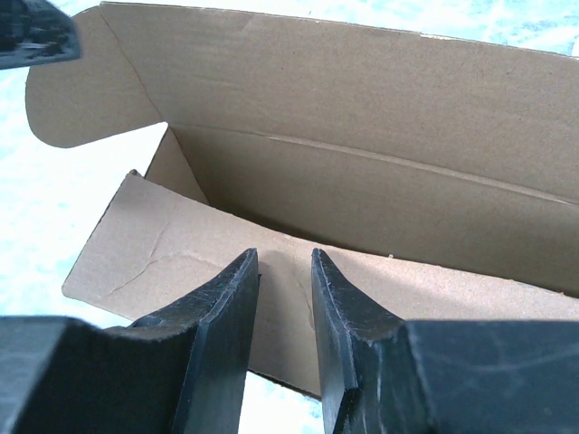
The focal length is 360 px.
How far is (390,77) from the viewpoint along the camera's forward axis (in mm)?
121

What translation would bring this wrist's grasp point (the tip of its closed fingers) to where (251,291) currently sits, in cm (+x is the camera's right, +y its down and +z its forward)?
(-1.2, 1.0, -1.6)

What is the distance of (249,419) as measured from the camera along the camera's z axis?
28.9 cm

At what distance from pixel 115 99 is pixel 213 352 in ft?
0.417

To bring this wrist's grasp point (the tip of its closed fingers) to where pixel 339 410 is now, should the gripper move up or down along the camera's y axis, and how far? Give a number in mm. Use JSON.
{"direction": "down", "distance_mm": 19}

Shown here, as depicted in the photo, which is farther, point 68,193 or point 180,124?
point 68,193

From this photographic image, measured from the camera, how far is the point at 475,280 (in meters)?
0.136

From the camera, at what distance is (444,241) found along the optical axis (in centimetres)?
19.3

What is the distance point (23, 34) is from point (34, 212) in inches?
14.11

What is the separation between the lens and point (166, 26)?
13.1 centimetres

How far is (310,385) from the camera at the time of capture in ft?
0.436

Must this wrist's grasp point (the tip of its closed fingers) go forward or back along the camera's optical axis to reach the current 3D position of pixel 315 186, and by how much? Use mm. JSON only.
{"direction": "forward", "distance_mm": 39}

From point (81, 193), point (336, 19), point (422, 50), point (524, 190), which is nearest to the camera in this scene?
point (422, 50)

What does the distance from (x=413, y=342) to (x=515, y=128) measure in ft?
0.386

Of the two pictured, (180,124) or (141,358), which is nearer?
(141,358)

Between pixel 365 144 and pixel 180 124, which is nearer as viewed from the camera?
pixel 365 144

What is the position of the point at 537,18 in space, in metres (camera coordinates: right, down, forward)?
(0.272, -0.221, 0.396)

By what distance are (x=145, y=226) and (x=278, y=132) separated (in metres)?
0.073

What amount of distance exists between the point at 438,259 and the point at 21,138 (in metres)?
0.495

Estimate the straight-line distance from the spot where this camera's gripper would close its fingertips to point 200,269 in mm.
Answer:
36

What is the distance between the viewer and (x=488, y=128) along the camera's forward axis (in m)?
0.125

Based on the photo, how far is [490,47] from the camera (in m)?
0.103

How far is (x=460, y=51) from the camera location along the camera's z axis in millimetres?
107

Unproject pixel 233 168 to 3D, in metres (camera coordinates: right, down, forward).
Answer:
(-0.034, -0.026, 0.196)

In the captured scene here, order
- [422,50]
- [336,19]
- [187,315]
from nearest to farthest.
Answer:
[187,315] < [422,50] < [336,19]

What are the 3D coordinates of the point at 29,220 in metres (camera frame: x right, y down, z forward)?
(-0.296, 0.006, 0.389)

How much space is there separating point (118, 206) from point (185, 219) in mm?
31
